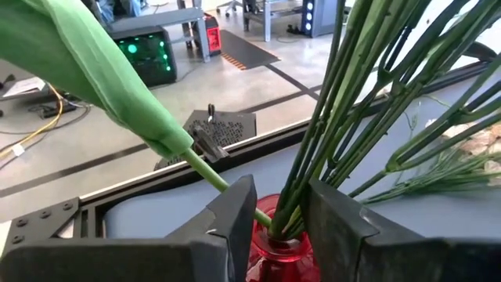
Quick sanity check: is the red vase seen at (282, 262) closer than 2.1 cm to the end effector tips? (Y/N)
N

